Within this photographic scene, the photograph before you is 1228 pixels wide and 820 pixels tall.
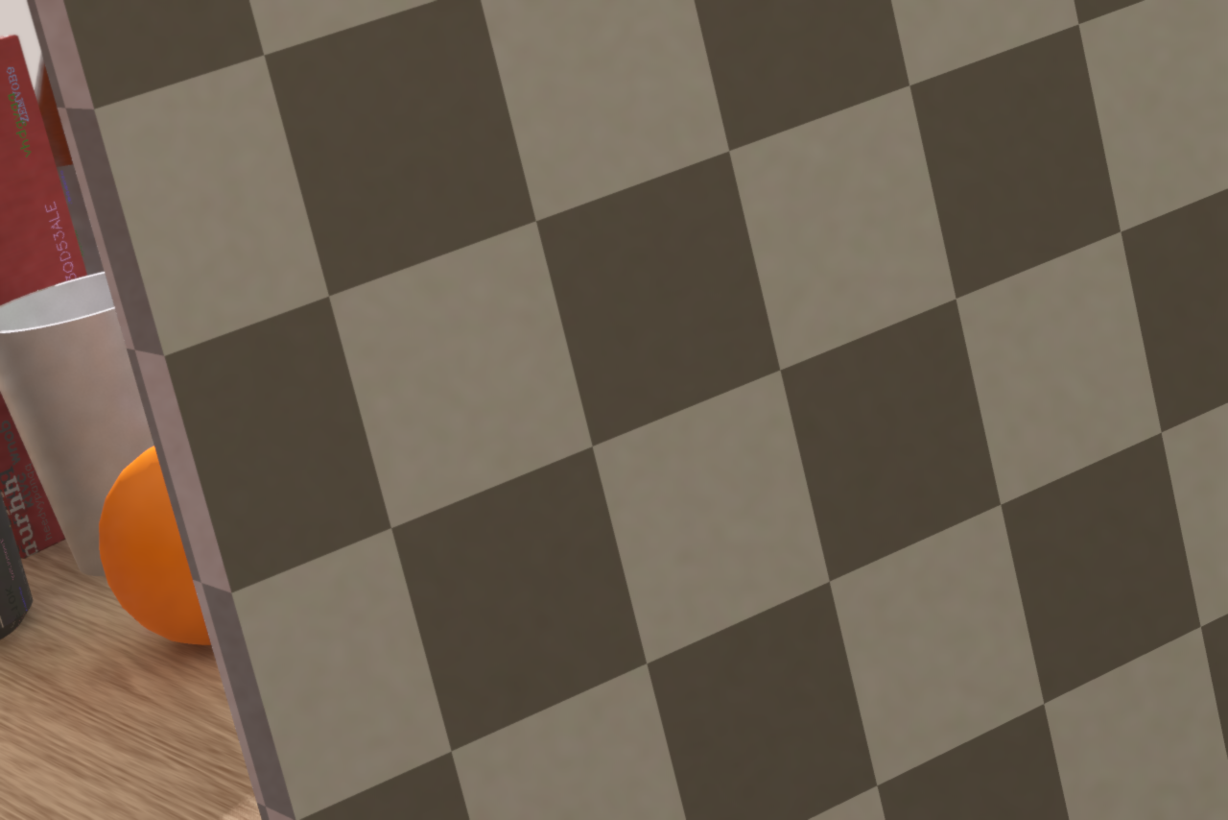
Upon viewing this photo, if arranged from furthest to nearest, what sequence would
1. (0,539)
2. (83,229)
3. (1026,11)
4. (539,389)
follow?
(83,229) > (0,539) > (1026,11) > (539,389)

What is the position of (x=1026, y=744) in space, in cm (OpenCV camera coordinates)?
(10.2, 8.3, 79.9)

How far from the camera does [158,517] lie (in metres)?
1.10

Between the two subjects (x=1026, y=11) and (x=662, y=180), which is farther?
(x=1026, y=11)

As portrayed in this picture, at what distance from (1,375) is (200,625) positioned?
18.3 centimetres

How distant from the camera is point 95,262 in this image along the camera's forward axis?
152.3 cm

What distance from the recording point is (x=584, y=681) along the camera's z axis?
72.9 cm

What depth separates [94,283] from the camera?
4.255 feet

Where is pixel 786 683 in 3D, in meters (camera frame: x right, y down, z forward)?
(0.041, 0.064, 0.759)

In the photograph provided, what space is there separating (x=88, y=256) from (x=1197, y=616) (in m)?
0.81

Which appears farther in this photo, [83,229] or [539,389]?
[83,229]

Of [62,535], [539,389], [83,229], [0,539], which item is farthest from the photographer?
[83,229]

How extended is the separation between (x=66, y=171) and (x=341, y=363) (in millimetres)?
854

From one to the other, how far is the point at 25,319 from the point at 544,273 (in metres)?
0.61

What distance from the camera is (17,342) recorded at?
1.22m

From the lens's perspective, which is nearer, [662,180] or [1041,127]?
[662,180]

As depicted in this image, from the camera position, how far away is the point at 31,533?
1315 mm

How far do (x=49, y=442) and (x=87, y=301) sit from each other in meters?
0.08

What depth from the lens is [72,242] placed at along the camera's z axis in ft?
4.36

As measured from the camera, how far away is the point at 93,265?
5.002 ft

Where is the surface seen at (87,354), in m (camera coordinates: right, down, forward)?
(-0.200, -0.021, 1.221)

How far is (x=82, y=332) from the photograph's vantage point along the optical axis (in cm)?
121.8

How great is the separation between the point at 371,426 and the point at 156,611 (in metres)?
0.43
